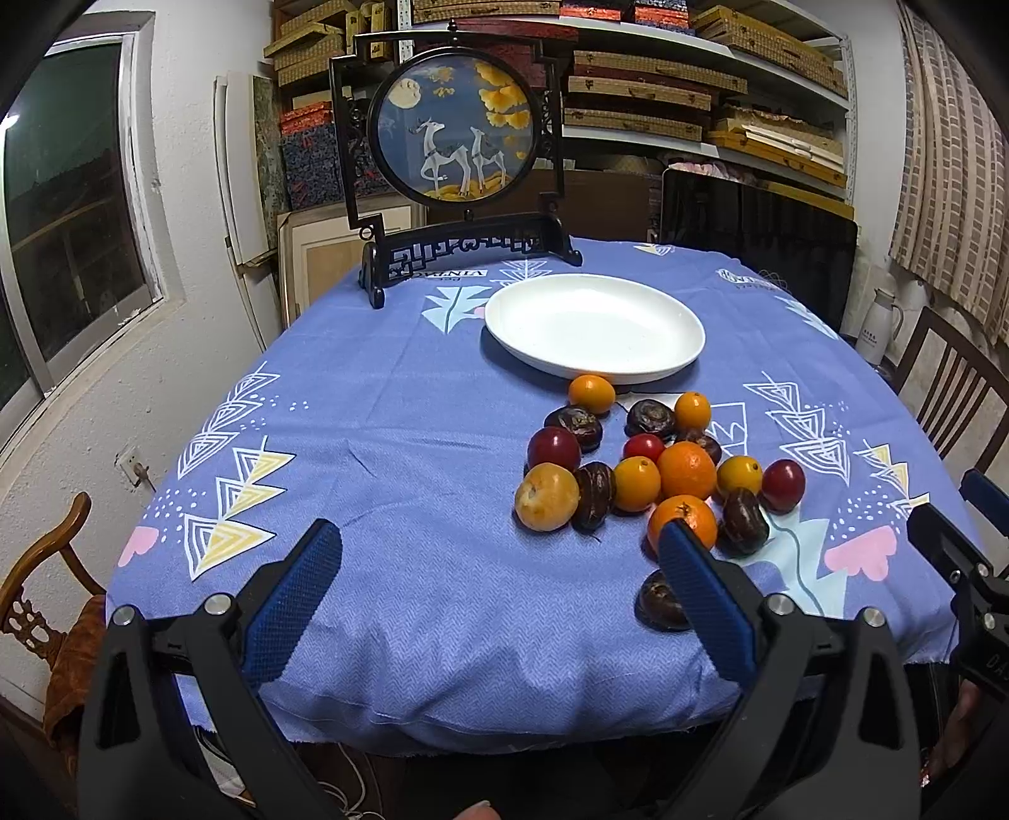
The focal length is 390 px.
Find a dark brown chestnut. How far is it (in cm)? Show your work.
Pixel: (572, 417)
Endpoints: (554, 410), (599, 442)
Apparent size = √((599 − 554)² + (442 − 410)²) = 55 px
Actual size ≈ 4.4 cm
Distance from the camera = focal length × actual size / apparent size = 390 × 4.4 / 55 = 31.2 cm
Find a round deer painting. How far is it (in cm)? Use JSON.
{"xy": [453, 123], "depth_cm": 50.9}
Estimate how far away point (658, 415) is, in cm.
30.6
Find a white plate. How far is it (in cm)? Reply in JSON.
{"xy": [569, 325], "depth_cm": 46.8}
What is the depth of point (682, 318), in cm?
44.1
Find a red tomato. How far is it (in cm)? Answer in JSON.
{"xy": [646, 445], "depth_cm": 27.3}
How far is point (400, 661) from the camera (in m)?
0.166
